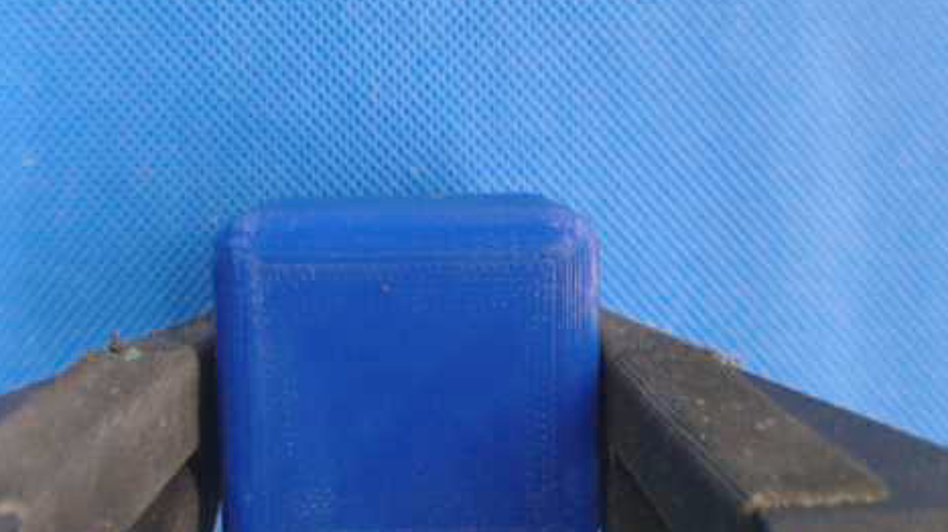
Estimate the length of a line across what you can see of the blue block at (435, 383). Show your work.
Real size ≈ 4.0 cm
Edges: (219, 388), (599, 380)
Apparent size = √((599 − 219)² + (388 − 380)²) = 380 px
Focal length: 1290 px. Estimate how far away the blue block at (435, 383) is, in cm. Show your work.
Distance = focal length × real size ÷ apparent size = 1290 × 4.0 ÷ 380 = 13.6 cm
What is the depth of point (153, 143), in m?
0.183
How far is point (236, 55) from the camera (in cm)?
18.2
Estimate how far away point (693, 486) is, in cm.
11.0
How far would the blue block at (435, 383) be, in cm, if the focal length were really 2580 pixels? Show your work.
Distance = focal length × real size ÷ apparent size = 2580 × 4.0 ÷ 380 = 27.2 cm
